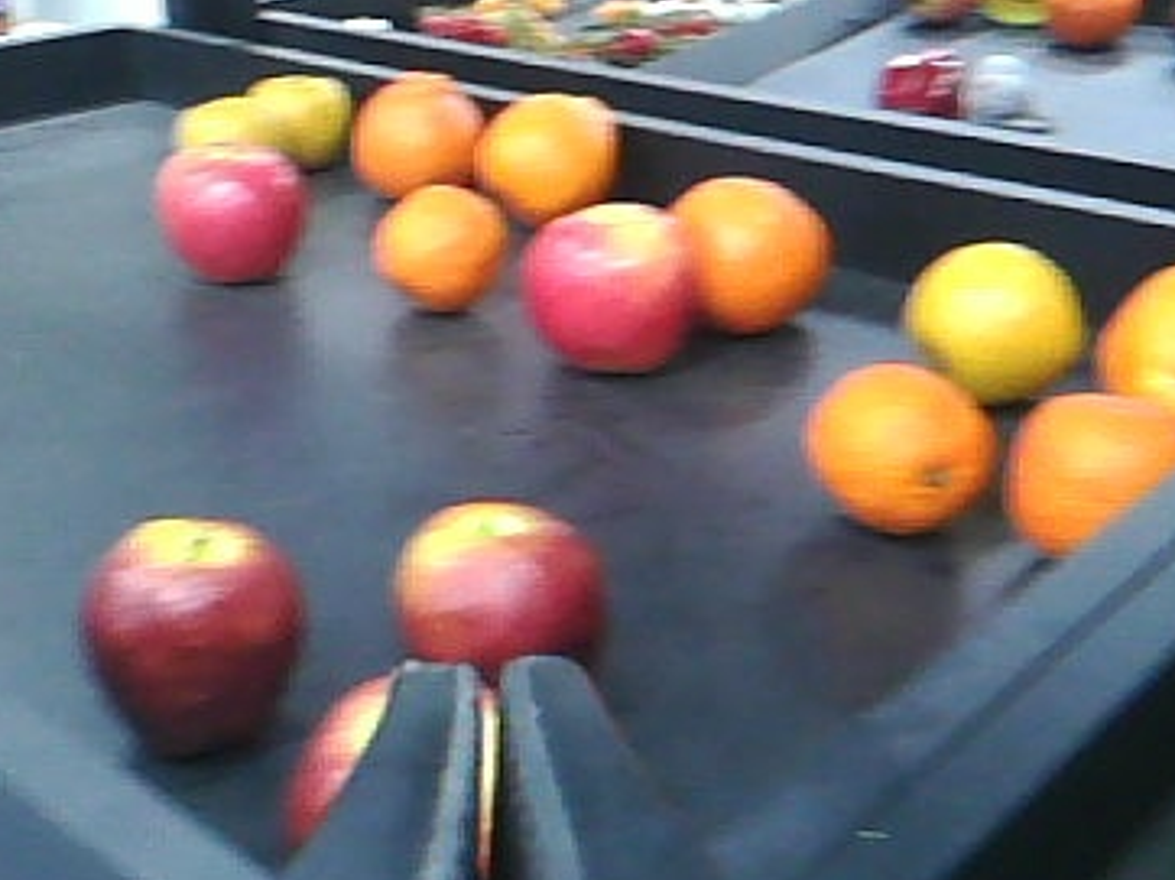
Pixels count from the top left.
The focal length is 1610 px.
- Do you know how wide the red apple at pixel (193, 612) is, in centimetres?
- 7.6cm
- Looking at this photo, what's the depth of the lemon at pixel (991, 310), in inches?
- 32.0in
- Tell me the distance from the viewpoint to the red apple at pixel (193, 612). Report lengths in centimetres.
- 54.8cm
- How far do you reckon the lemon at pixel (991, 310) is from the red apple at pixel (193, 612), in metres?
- 0.458m
